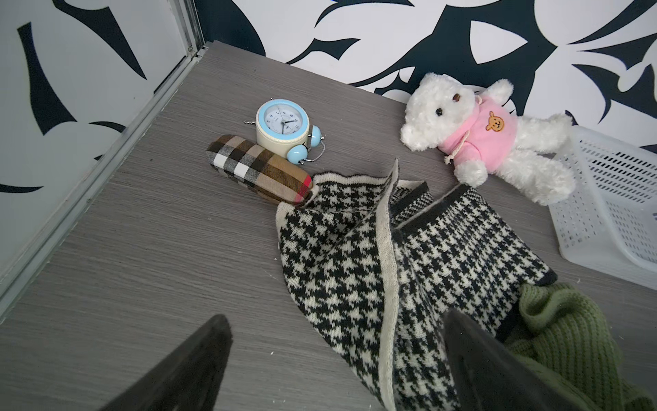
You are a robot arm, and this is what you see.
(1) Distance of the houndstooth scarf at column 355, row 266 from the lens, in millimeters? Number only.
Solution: 270
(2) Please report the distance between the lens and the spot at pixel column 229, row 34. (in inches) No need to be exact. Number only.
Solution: 20
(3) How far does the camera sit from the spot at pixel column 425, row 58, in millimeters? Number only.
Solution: 479
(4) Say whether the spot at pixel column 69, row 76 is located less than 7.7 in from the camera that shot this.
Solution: no
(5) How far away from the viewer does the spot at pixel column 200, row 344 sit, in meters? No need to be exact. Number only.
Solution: 0.08
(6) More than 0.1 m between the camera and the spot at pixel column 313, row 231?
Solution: yes
